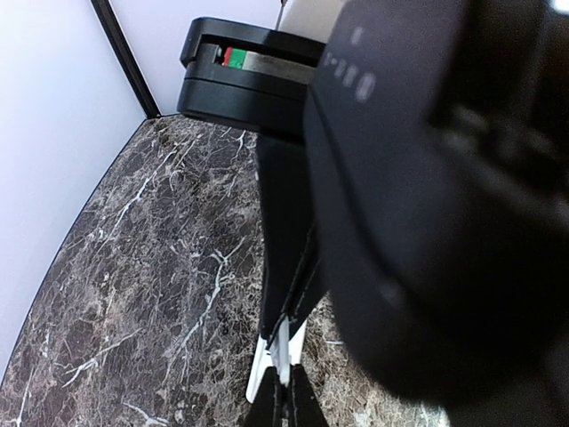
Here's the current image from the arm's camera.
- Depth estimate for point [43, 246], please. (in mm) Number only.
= 489
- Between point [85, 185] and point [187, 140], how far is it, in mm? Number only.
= 262
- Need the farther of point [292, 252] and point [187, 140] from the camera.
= point [187, 140]
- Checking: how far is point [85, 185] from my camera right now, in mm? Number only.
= 602
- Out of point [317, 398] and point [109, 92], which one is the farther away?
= point [109, 92]
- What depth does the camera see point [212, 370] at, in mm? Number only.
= 317
